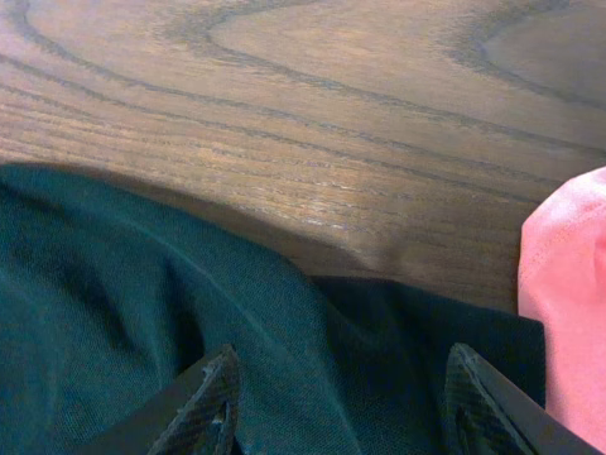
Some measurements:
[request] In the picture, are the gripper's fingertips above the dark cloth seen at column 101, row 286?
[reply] no
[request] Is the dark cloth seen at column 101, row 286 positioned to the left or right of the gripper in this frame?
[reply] left
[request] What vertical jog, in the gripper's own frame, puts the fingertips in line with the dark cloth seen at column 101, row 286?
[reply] down: 2.1 cm
